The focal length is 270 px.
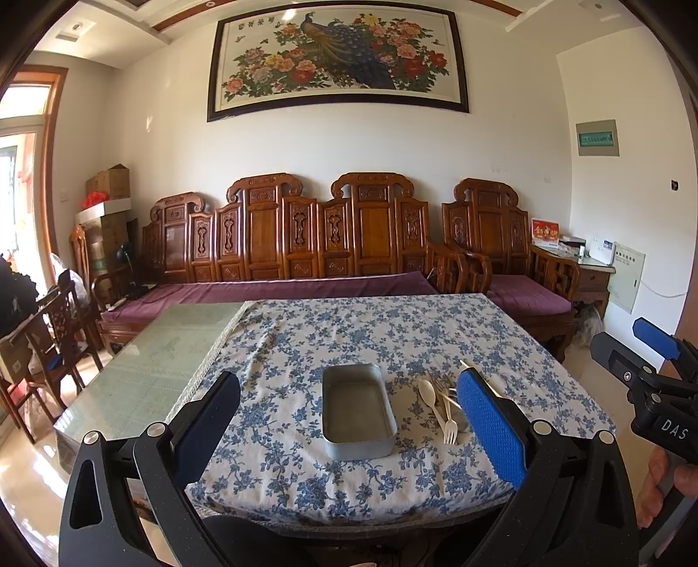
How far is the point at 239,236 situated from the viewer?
1633mm

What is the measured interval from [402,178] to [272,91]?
106.8 centimetres

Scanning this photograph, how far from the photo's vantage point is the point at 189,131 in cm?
142.1

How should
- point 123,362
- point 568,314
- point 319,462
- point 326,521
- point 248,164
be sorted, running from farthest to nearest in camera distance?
1. point 248,164
2. point 568,314
3. point 123,362
4. point 319,462
5. point 326,521

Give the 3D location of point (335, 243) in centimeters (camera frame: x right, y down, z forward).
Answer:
(-8.3, -33.2, 164.2)

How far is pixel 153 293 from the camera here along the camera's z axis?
145.8 centimetres

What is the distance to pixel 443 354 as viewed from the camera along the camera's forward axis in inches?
26.54

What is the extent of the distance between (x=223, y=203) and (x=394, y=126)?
1.262 m

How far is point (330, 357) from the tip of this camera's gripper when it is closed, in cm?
56.6

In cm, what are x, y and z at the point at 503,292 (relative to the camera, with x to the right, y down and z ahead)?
(83.6, -2.6, 127.9)

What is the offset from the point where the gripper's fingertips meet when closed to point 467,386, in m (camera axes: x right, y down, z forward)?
(0.052, 0.005, -0.025)

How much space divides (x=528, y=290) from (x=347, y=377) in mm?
1299

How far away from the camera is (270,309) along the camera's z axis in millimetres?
975

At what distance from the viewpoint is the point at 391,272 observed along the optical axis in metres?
1.668

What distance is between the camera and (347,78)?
1330 millimetres

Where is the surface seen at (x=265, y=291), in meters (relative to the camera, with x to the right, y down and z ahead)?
(-0.467, -0.029, 1.452)

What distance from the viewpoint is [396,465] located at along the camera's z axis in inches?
14.90

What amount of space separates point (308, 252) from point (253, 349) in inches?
40.38

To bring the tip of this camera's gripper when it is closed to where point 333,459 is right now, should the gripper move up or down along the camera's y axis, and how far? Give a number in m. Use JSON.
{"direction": "down", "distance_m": 0.238}

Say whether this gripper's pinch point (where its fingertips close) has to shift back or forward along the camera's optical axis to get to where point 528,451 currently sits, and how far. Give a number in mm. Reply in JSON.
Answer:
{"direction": "back", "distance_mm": 71}

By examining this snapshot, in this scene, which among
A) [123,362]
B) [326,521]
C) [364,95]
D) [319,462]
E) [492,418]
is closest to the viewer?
[492,418]

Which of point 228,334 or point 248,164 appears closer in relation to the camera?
point 228,334

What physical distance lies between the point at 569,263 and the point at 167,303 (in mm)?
2368

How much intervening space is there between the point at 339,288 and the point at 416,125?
1195mm

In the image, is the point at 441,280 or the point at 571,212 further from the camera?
the point at 571,212

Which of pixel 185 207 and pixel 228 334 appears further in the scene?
pixel 185 207

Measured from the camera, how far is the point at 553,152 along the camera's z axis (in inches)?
57.05
